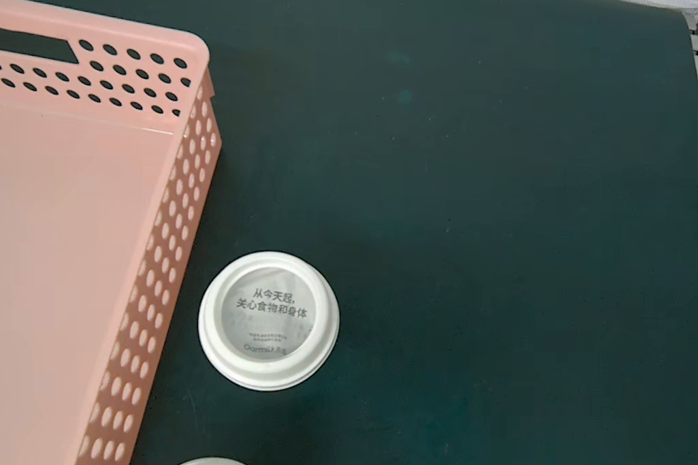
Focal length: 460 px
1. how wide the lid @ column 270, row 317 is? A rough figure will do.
7 centimetres or so.
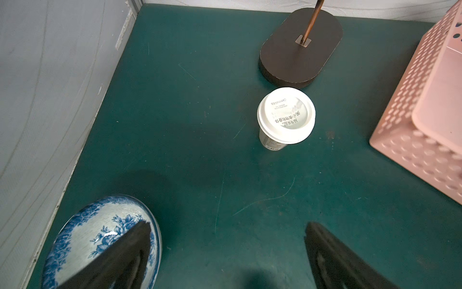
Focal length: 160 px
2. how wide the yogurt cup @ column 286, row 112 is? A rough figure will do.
7 centimetres or so.
